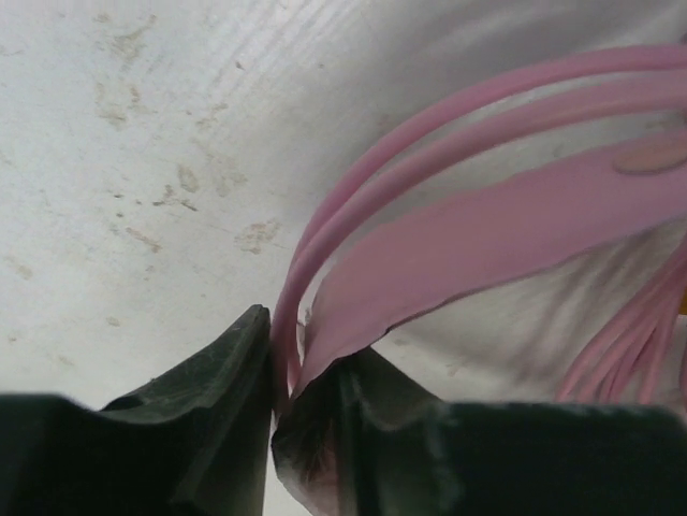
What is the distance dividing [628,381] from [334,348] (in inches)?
5.58

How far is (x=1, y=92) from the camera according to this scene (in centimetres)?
15.4

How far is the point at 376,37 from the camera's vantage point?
0.126 meters

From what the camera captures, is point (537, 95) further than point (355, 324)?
Yes

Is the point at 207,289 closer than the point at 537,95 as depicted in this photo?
No

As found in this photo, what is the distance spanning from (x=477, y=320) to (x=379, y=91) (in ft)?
0.312

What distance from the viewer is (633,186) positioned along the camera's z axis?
8.7 centimetres

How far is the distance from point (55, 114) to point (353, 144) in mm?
105

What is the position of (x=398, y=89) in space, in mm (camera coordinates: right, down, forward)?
(16, -48, 134)

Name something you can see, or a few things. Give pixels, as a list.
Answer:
- pink cable (507, 115)

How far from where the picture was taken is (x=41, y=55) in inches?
5.65

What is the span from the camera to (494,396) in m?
0.207

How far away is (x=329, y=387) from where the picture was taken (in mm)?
107

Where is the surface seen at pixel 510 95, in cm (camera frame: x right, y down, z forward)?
(4.4, -4.3, 12.5)

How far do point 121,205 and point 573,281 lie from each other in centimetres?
16.8

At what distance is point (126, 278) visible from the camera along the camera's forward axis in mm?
201

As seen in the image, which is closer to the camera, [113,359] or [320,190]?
[320,190]

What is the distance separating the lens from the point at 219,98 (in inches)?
5.65
